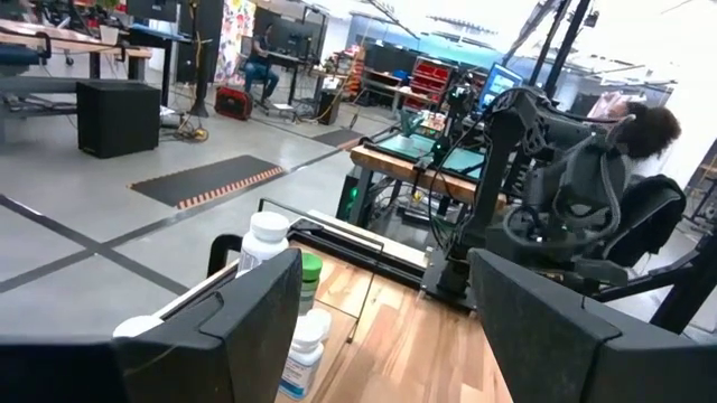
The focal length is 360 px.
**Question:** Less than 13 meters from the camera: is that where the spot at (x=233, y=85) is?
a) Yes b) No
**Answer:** a)

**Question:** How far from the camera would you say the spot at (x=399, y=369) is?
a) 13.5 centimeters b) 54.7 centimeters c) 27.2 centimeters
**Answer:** b)

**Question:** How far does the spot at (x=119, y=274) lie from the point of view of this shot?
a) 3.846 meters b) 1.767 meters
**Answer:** b)

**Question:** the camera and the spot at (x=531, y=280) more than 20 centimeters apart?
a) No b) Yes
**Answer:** a)

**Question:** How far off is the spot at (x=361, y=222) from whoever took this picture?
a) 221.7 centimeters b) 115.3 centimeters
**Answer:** a)

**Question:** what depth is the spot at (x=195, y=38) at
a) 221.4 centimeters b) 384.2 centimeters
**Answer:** b)

